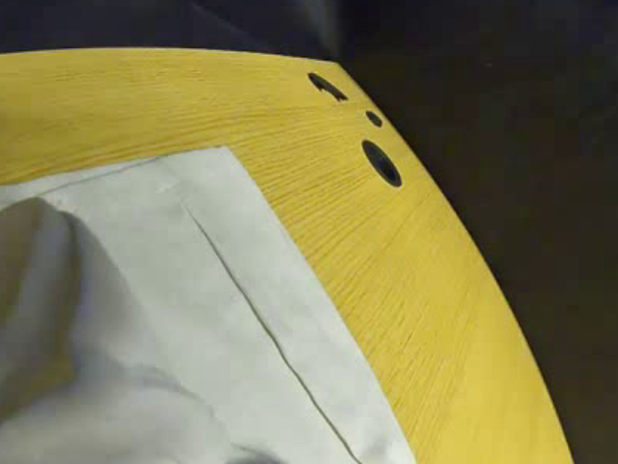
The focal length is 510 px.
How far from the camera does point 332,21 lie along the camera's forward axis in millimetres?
506

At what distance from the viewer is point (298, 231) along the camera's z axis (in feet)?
0.880

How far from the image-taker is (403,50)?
483mm

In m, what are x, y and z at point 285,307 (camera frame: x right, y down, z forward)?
(-0.010, 0.037, 0.216)

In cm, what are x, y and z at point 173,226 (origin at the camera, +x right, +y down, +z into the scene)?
(-5.4, -0.3, 19.7)

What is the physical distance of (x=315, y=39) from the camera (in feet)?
1.713

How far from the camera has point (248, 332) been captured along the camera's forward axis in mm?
190

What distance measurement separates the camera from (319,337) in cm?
22.0

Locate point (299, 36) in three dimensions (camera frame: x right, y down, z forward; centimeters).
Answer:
(0.4, -24.7, 51.7)

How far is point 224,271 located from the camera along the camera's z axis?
20.2 cm

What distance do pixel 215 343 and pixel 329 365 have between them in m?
0.062

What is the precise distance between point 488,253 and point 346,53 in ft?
0.929

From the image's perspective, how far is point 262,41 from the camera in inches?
20.23

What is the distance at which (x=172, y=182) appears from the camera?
0.695ft
